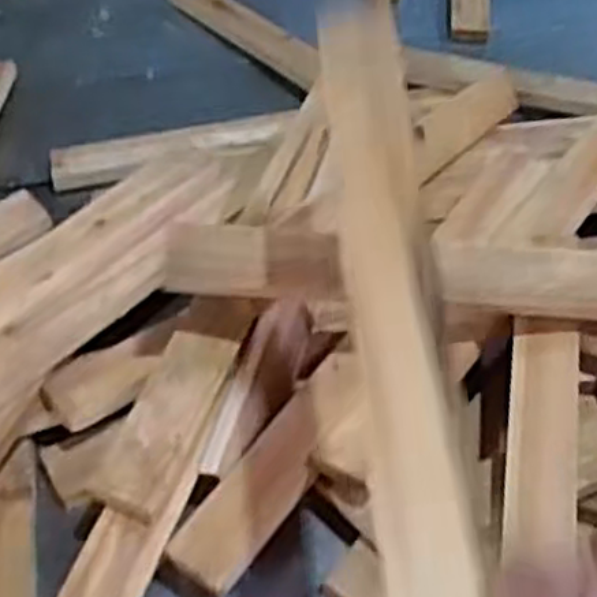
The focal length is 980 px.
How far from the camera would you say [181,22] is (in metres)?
1.323

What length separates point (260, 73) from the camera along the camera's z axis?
122.4 cm

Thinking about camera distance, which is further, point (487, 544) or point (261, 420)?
point (261, 420)

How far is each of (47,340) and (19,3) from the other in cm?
76.5

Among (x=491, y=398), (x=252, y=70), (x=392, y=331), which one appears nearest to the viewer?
(x=392, y=331)

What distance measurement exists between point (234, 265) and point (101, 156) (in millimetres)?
403

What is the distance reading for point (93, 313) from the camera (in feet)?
2.704

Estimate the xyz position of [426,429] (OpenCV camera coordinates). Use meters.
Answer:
(0.062, 0.063, 0.465)

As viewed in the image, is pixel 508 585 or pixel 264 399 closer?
pixel 508 585

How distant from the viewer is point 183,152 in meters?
0.982

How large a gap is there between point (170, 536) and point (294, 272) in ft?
0.788

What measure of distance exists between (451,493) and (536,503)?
0.795ft

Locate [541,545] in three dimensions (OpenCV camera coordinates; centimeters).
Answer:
(16.1, 16.4, 63.6)

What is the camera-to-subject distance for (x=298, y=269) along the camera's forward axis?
0.817 m

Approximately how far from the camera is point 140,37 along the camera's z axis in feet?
4.262

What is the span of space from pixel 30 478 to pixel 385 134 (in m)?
0.405

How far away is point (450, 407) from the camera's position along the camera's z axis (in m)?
0.479

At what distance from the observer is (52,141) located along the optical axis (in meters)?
1.117

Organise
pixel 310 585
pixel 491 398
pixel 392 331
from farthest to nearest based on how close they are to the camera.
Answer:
pixel 491 398, pixel 310 585, pixel 392 331

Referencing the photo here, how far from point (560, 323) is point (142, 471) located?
0.337 meters

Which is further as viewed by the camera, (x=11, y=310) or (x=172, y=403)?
(x=11, y=310)

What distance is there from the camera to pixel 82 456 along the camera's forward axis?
80.0 centimetres

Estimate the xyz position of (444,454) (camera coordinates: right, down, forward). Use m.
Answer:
(0.069, 0.074, 0.458)
